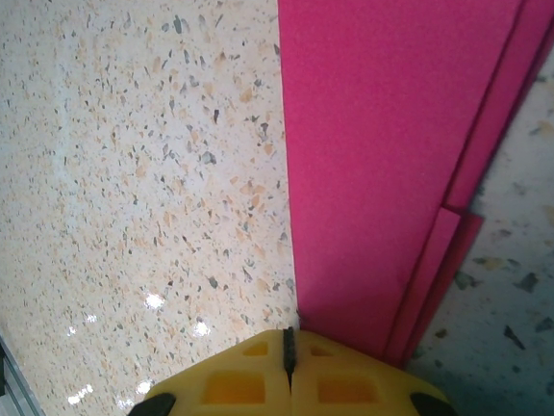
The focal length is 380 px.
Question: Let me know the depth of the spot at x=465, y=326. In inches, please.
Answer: 2.6 in

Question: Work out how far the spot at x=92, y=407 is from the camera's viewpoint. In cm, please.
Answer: 19.4 cm

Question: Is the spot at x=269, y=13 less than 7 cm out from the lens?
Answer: no

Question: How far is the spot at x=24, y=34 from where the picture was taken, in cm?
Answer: 17.9 cm

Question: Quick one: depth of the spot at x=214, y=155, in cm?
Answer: 10.4 cm

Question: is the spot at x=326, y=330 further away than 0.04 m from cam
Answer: yes

